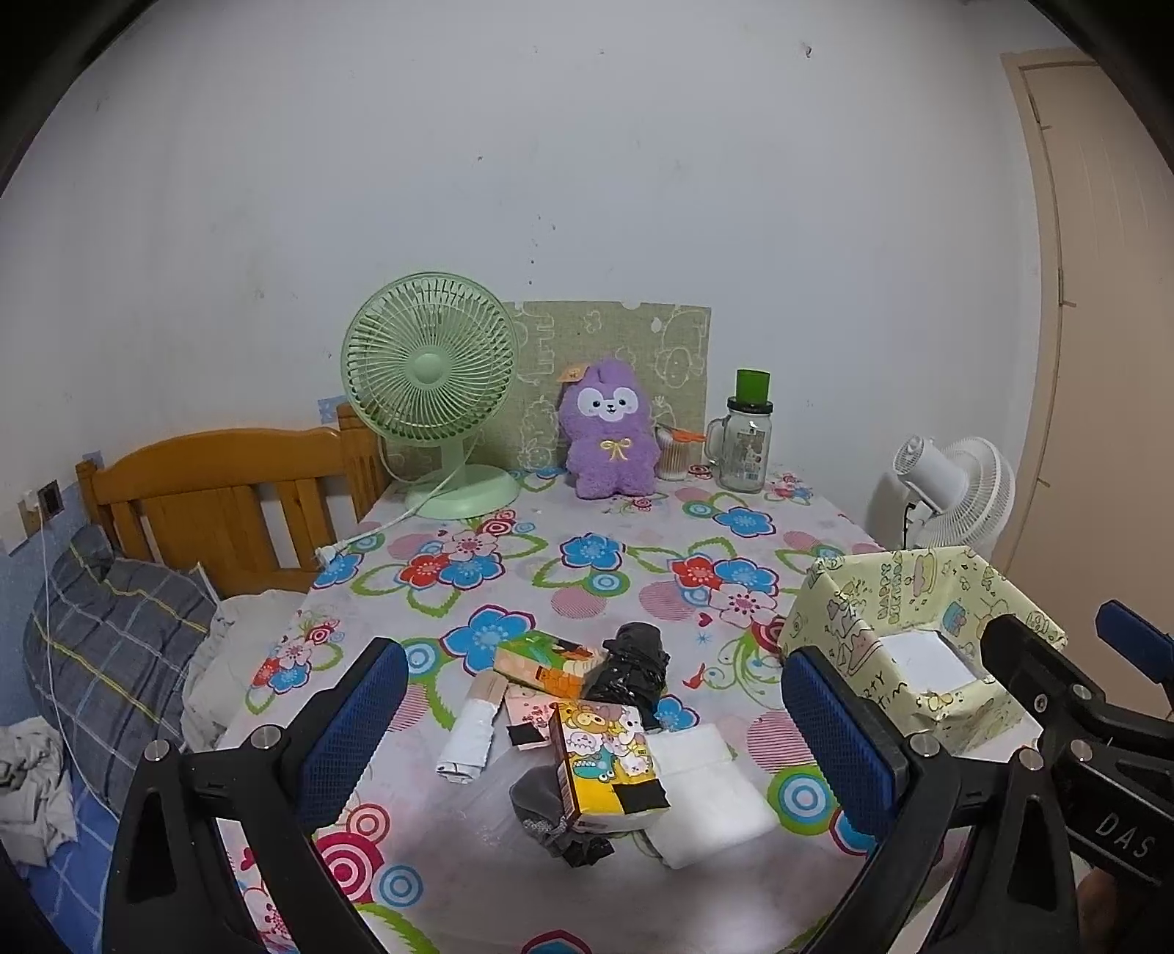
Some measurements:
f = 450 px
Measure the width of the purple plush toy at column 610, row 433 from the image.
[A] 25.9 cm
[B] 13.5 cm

[B]

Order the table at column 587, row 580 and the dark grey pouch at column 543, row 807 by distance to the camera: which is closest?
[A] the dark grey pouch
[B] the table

[A]

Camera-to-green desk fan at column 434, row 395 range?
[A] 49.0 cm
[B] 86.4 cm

[A]

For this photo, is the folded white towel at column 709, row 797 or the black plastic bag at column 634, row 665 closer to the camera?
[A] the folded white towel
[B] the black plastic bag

[A]

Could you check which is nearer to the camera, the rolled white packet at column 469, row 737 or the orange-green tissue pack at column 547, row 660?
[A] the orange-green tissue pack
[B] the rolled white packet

[B]

